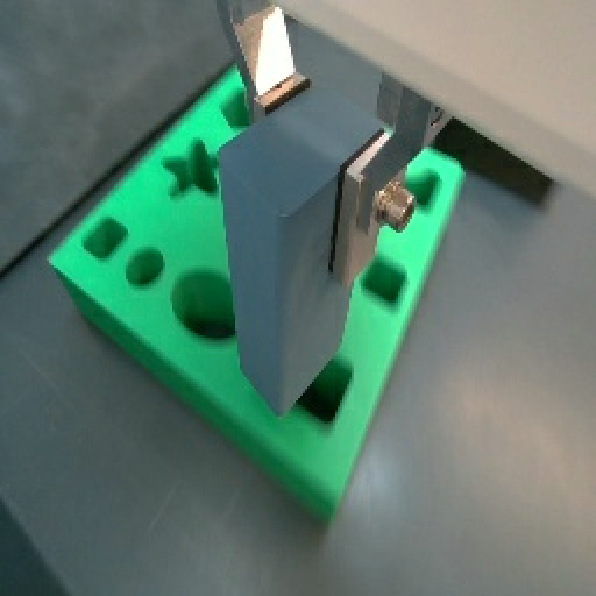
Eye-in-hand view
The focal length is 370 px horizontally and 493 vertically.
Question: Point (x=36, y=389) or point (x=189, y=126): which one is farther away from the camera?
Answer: point (x=189, y=126)

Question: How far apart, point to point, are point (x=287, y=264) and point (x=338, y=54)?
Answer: About 43.4 centimeters, straight-line.

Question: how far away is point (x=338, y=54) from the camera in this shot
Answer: Maybe 47.5 centimeters.

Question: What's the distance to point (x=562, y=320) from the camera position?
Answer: It's roughly 29.4 centimeters from the lens.

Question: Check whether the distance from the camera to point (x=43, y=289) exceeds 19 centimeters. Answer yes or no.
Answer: yes

